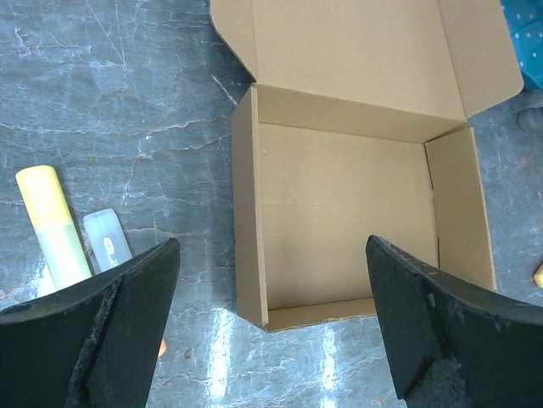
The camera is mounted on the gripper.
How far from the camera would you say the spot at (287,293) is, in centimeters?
around 31.3 cm
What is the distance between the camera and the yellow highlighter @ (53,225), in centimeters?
around 23.1 cm
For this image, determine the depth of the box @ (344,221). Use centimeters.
around 35.0 cm
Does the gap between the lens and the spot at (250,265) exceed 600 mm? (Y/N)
N
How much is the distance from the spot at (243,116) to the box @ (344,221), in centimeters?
around 15.3 cm
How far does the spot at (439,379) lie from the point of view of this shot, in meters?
around 0.084 m
